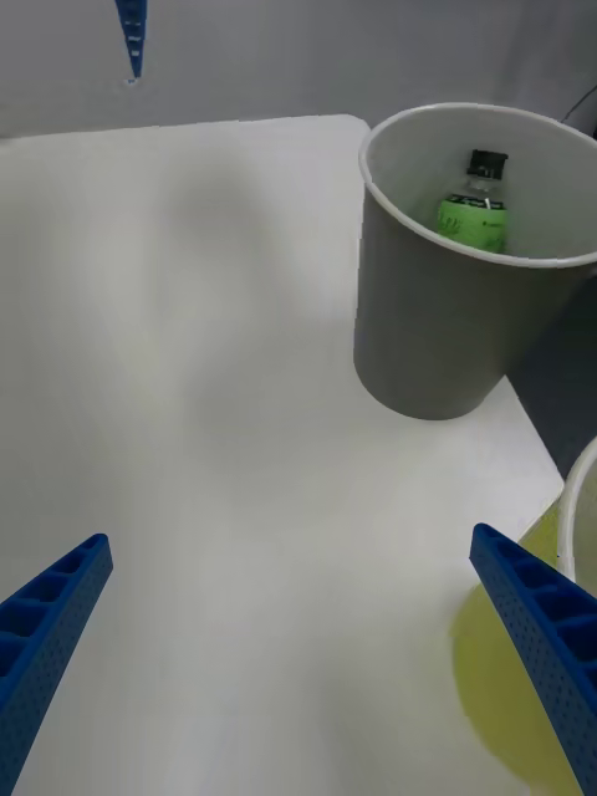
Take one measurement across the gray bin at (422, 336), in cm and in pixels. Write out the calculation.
Actual span ≈ 27.9 cm
Edge pixels: (471, 410), (481, 105)
Apparent span = sqrt((481 - 471)^2 + (410 - 105)^2) = 305 px
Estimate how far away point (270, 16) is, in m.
1.425
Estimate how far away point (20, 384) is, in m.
0.509
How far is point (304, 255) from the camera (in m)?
0.646
